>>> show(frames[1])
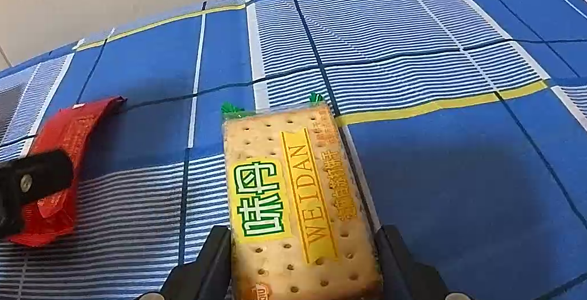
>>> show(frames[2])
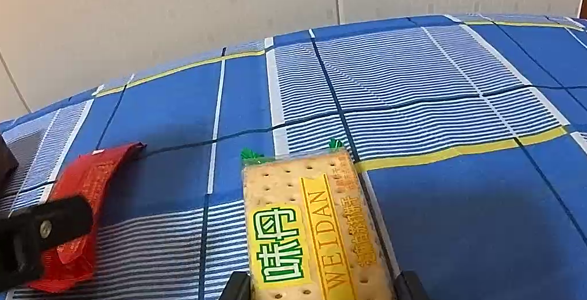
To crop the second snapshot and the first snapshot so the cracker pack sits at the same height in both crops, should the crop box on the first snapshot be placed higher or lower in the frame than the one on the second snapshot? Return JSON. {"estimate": "higher"}
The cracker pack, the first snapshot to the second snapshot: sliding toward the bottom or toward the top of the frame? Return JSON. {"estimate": "toward the bottom"}
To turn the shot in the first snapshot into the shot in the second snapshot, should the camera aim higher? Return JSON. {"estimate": "yes"}
